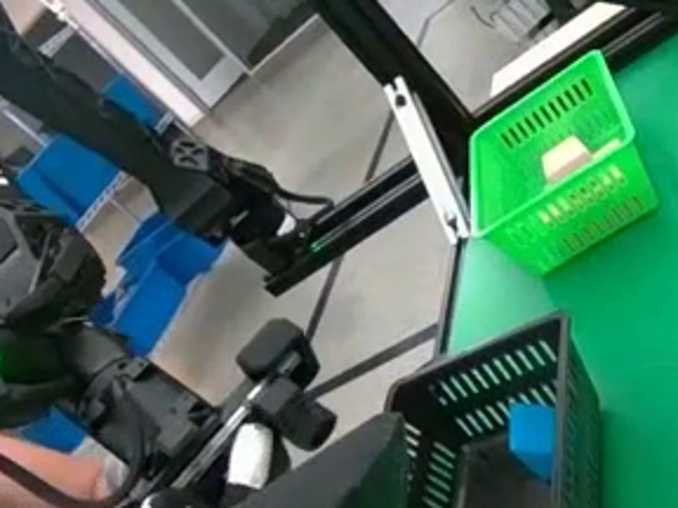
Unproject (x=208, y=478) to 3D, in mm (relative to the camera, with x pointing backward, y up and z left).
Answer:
(-378, -109, 61)

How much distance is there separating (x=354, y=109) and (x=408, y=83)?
9.302ft

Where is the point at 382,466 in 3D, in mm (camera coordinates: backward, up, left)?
(-88, -25, -5)

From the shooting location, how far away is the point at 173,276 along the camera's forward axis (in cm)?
363.3

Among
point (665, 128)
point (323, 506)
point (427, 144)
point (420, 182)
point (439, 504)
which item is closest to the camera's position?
point (323, 506)

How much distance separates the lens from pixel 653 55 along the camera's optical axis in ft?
1.897

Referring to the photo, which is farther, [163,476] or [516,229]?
[516,229]

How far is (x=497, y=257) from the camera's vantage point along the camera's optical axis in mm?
541

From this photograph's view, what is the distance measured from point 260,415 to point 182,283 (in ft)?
10.951

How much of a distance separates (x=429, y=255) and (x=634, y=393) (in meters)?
2.321

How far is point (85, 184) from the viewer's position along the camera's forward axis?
134.00 inches

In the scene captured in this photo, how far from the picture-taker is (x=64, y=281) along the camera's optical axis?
1.424ft

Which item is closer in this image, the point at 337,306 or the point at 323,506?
the point at 323,506

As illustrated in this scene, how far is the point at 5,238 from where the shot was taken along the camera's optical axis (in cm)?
44.0

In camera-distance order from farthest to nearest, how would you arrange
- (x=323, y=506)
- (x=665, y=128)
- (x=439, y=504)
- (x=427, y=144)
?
(x=427, y=144) → (x=665, y=128) → (x=439, y=504) → (x=323, y=506)

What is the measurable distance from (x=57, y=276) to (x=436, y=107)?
0.338 m

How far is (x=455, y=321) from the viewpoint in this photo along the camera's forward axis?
1.717ft

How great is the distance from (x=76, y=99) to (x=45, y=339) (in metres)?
0.286

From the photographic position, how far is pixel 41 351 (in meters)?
0.430

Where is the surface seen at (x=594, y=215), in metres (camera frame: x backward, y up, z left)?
(-0.439, 0.024, -0.153)

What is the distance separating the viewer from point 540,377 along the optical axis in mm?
371

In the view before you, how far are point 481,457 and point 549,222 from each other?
5.74 inches

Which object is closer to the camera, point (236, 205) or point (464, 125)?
point (464, 125)
